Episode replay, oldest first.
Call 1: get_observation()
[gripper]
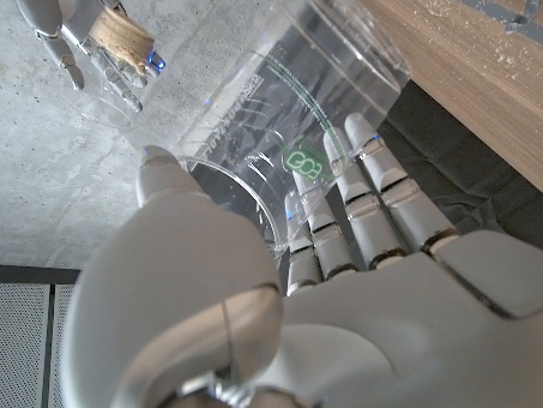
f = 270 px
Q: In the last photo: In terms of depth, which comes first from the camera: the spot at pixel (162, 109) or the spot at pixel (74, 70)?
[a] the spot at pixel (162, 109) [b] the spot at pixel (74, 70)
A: b
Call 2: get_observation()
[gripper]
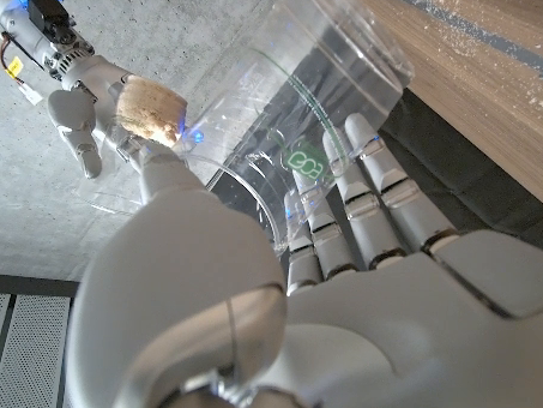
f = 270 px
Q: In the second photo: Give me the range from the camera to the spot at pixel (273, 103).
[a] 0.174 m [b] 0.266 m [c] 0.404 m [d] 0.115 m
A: d
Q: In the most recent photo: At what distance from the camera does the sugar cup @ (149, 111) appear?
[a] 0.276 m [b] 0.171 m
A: a
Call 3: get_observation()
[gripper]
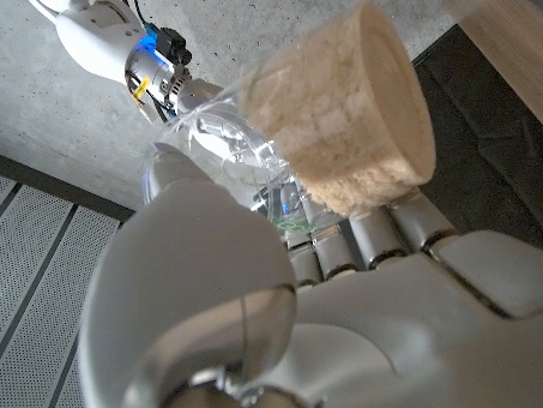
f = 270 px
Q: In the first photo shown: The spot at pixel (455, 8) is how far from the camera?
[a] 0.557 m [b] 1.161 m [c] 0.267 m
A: c
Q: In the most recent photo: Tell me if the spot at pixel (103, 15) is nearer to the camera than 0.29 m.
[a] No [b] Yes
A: a
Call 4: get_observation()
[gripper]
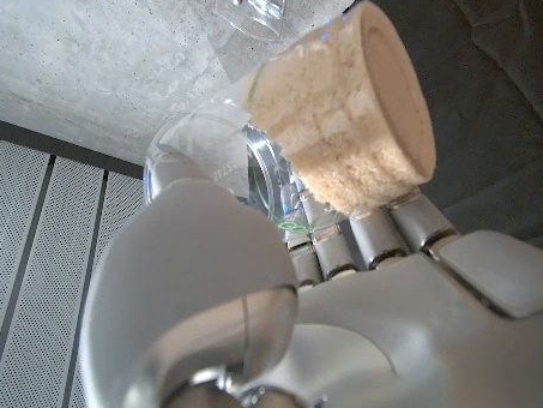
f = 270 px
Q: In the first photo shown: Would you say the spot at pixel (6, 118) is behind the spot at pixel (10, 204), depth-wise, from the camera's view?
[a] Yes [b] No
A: b
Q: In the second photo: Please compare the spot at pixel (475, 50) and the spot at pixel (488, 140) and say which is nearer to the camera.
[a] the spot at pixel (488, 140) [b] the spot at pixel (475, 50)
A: b
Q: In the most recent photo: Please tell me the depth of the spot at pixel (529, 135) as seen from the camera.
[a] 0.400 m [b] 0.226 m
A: a
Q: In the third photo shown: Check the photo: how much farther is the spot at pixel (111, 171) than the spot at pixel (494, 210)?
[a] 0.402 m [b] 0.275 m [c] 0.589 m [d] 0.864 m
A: d
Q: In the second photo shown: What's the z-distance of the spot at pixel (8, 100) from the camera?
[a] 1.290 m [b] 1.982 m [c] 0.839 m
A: c
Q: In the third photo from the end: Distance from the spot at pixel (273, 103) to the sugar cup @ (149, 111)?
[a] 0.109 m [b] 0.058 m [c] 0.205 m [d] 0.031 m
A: c
